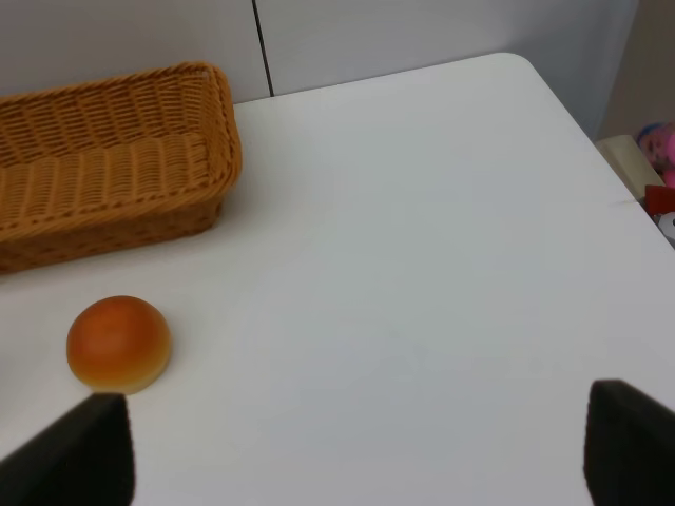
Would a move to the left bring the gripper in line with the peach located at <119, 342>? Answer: Yes.
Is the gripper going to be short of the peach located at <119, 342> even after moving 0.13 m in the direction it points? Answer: Yes.
